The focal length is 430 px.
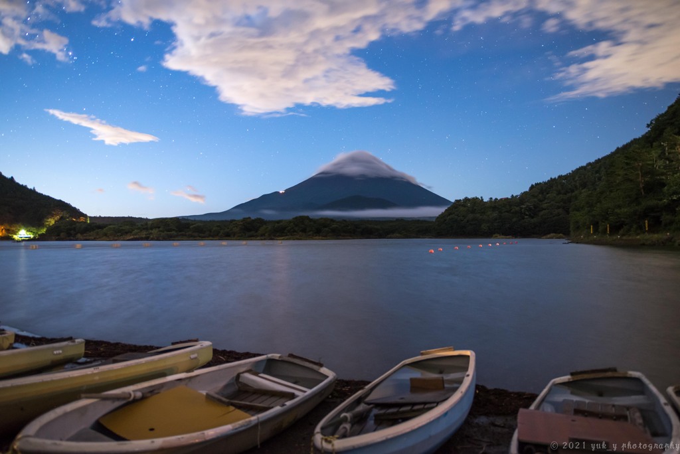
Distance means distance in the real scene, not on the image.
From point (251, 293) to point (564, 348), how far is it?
54.3 ft

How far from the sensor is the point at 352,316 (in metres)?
15.9

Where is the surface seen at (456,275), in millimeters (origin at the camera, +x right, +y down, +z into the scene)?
(8986, 3763, 33031)

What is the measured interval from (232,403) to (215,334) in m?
8.42

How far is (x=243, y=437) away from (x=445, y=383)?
2.98m

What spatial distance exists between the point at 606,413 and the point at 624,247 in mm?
67753

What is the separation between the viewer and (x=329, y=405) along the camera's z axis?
6.27 m

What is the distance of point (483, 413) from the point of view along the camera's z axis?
6105 mm

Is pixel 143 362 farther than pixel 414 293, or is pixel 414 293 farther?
pixel 414 293

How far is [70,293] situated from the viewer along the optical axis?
77.7 feet

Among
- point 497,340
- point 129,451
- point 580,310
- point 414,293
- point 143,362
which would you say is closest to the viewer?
point 129,451

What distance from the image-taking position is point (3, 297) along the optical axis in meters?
22.5

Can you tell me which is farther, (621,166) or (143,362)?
(621,166)

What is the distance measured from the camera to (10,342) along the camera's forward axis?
8125mm

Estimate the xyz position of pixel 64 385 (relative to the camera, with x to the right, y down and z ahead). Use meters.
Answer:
(-3.39, 1.95, 5.27)

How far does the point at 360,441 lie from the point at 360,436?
62mm

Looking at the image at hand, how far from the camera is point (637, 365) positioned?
9445 mm

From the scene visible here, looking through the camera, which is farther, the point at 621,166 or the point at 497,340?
the point at 621,166

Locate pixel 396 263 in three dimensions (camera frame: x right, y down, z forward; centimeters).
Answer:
(616, 397, 4700)

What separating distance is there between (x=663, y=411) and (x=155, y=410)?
18.1 feet

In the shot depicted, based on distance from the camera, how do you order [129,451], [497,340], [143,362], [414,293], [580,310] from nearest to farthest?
[129,451] < [143,362] < [497,340] < [580,310] < [414,293]

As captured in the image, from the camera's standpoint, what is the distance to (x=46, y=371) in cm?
667

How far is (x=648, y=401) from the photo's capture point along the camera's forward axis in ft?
17.0
